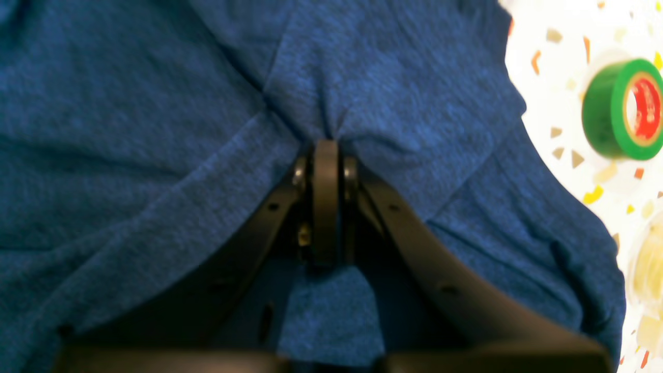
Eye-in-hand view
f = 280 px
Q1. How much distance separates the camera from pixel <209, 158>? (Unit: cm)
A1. 11.2 centimeters.

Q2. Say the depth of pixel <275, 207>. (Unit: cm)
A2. 8.3 centimeters.

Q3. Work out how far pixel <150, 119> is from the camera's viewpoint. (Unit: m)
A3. 0.107 meters.

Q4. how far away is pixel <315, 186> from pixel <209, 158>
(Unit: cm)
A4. 4.9 centimeters.

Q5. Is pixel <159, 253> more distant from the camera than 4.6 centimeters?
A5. Yes.

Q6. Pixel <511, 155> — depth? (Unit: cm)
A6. 13.9 centimeters.

